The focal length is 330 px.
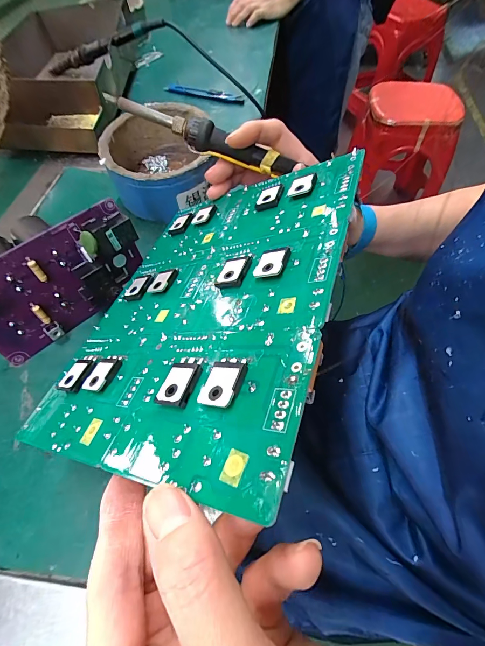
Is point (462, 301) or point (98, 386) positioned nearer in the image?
point (98, 386)

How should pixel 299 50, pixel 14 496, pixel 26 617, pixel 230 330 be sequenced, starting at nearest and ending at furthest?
pixel 230 330 → pixel 26 617 → pixel 14 496 → pixel 299 50

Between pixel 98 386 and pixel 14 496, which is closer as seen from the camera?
pixel 98 386

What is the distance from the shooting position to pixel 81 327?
11.50 inches

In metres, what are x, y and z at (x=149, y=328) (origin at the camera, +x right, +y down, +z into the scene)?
(-0.055, 0.003, 0.193)

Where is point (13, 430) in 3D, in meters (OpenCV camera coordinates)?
(-0.172, 0.080, 0.244)

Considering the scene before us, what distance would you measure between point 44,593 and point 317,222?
0.261 m

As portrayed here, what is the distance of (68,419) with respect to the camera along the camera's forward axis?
0.172 m

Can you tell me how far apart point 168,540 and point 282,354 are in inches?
2.88

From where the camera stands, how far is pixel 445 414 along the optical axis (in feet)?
0.709

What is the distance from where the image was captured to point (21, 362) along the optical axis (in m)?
0.272

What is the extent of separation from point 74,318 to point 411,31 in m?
2.109

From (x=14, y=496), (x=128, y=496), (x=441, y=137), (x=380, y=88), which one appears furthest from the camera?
(x=380, y=88)

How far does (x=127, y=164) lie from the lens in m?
0.397

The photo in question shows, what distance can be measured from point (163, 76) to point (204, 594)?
2.350ft

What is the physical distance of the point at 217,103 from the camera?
1.638ft

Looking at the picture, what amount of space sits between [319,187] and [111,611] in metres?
0.221

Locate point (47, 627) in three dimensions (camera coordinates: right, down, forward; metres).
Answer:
(-0.106, 0.166, 0.177)

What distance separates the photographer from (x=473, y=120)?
1942mm

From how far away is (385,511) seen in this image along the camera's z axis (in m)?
0.281

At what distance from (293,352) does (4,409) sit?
0.244m

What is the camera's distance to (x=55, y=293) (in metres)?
0.267

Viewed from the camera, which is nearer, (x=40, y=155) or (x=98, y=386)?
(x=98, y=386)
